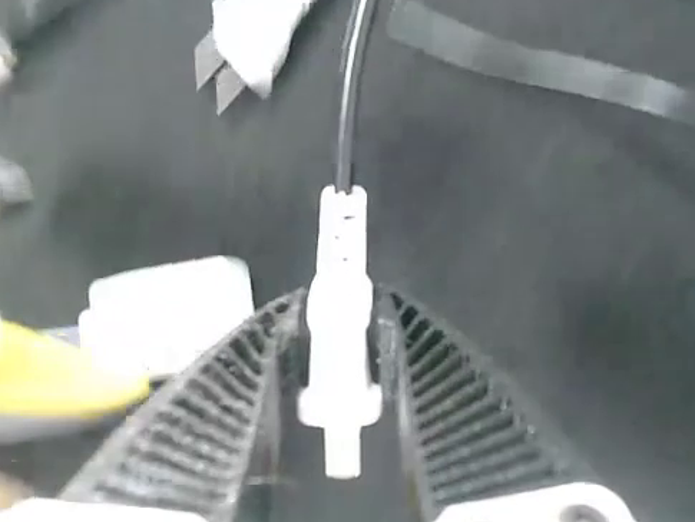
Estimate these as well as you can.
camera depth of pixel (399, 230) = 8.3 inches
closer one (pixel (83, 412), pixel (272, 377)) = pixel (272, 377)
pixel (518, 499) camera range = 3.2 inches
